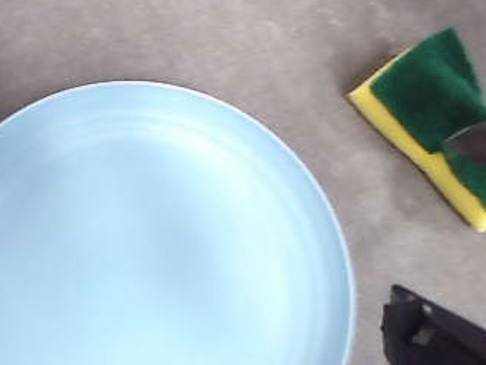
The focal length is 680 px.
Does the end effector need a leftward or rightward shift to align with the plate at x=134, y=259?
Left
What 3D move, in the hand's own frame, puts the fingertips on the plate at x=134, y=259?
0.013 meters left, 0.087 meters down, 0.188 meters forward
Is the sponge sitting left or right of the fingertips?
Right
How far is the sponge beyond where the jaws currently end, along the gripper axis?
0.246 meters
